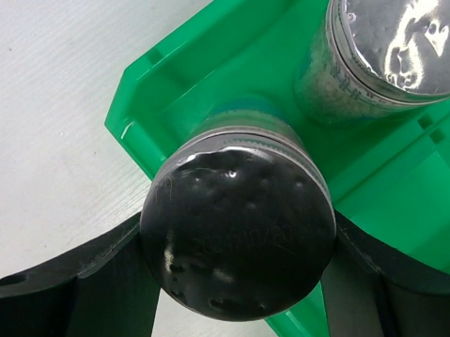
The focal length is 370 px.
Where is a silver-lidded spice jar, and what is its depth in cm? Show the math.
Pixel: (238, 220)
Opposite edges: (186, 143), (289, 307)
Size in pixels = √((289 - 186)² + (307 - 143)²) = 194 px
Actual size ≈ 5.7 cm
Depth = focal length × actual size / size in pixels = 370 × 5.7 / 194 = 10.9 cm
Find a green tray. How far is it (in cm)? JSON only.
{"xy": [193, 52], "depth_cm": 20.1}
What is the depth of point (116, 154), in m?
0.264
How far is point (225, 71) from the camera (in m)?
0.259
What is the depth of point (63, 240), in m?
0.269
